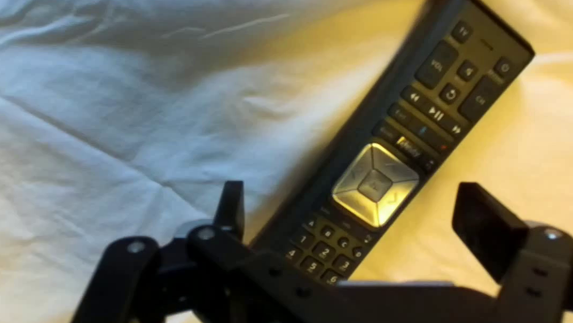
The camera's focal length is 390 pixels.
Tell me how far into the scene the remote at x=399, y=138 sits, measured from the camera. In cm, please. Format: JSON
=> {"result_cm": 19}
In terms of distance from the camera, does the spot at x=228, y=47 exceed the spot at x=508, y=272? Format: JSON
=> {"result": true}
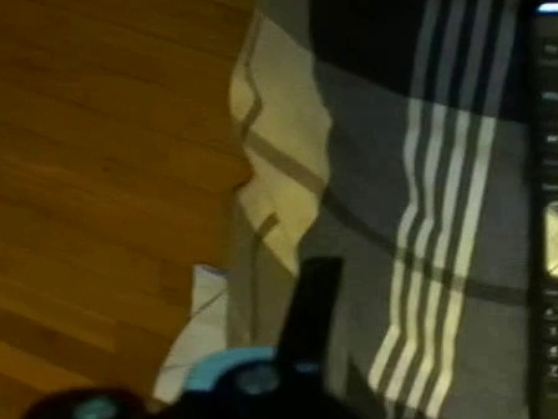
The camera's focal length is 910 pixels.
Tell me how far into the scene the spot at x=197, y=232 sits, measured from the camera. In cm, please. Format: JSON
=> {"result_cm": 128}
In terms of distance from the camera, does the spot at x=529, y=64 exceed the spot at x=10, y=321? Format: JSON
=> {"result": false}
